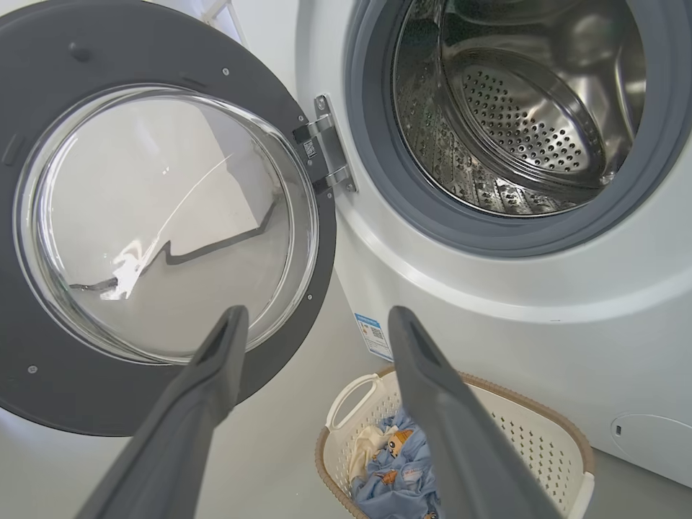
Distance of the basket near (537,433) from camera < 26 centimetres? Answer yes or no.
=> No.
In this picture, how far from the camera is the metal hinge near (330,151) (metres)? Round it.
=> Approximately 0.47 metres.
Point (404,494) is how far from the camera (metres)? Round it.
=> Approximately 0.42 metres.
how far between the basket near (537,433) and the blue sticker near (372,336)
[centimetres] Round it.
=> Approximately 32 centimetres.
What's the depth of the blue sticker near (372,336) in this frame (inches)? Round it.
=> Approximately 27 inches.
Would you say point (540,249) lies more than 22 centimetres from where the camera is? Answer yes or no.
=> Yes.
